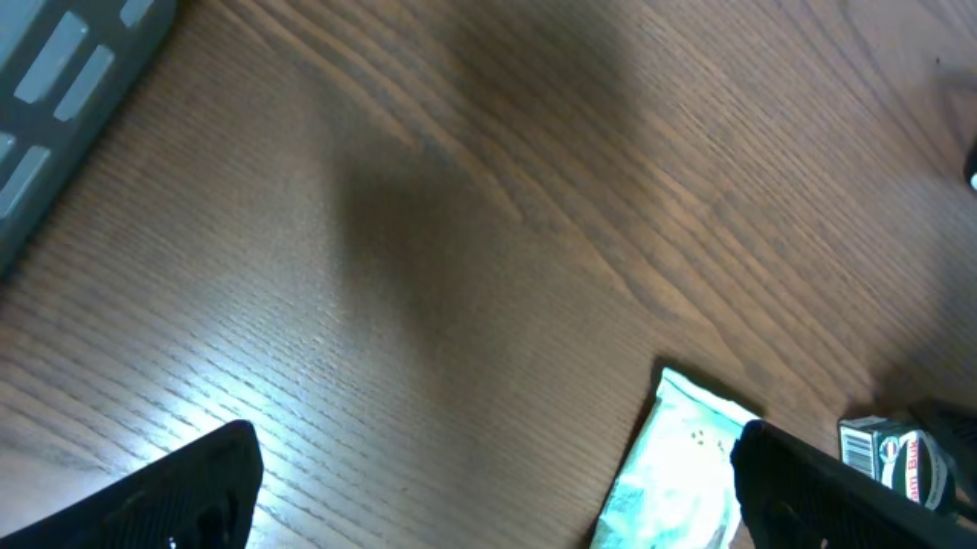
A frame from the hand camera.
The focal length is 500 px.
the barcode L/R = right
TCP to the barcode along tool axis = 0.156 metres
